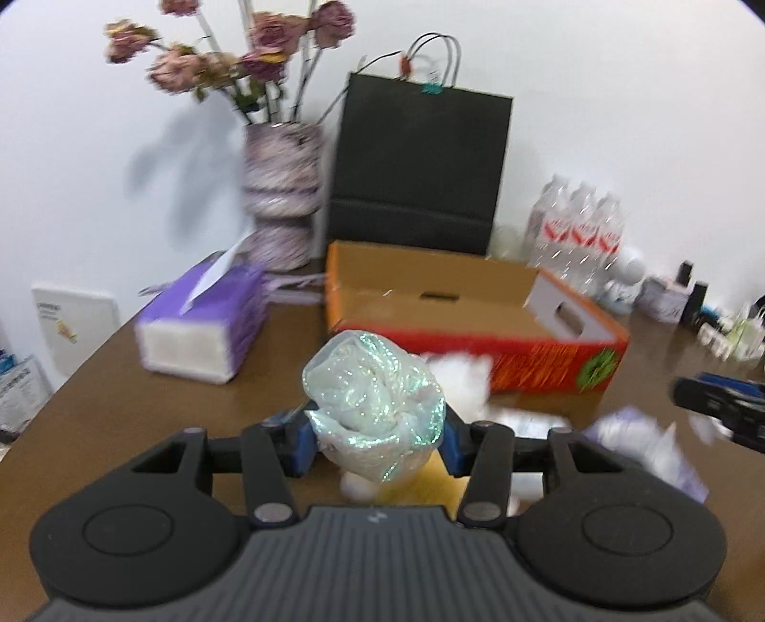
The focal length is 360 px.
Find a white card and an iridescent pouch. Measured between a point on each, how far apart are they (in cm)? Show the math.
White card: pixel (72, 326), depth ≈ 78.6 cm
Iridescent pouch: pixel (378, 407), depth ≈ 12.3 cm
Gap across the image ≈ 93.3 cm
Depth gap = 78.6 − 12.3 = 66.3 cm
Total distance = √(gap across the image² + depth gap²) = √(93.3² + 66.3²) = 114.5 cm
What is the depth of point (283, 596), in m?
0.038
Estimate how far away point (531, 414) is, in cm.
32.5
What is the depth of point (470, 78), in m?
0.513
